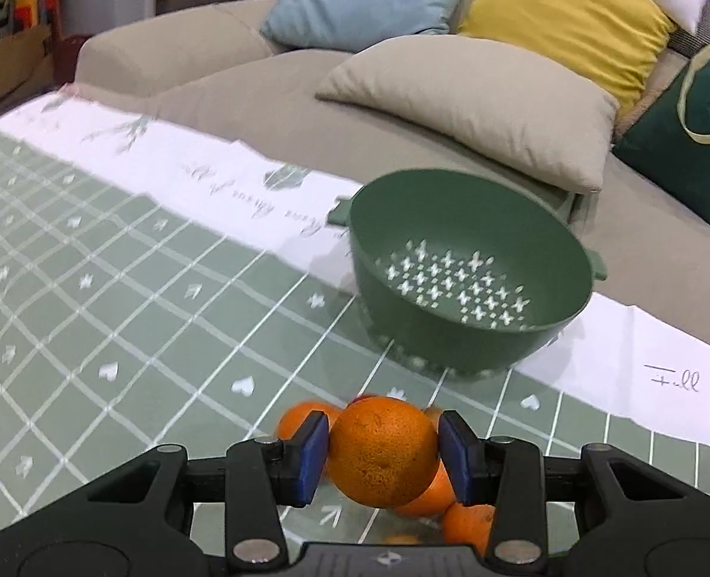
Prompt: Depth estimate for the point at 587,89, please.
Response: Looks like 66.6 centimeters.

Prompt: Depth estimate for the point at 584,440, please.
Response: Looks like 29.3 centimeters.

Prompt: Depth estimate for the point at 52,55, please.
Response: Looks like 172.2 centimeters.

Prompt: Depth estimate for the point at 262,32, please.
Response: Looks like 92.4 centimeters.

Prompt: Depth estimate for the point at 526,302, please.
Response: Looks like 38.3 centimeters.

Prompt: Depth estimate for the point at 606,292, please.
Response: Looks like 42.8 centimeters.

